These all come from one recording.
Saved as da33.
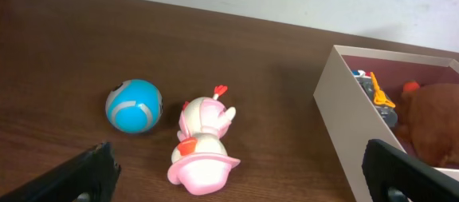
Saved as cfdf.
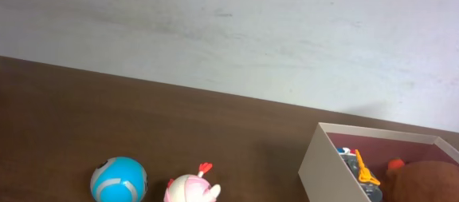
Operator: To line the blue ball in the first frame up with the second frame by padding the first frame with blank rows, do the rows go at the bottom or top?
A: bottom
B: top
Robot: B: top
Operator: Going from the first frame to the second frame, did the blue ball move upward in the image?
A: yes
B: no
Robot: B: no
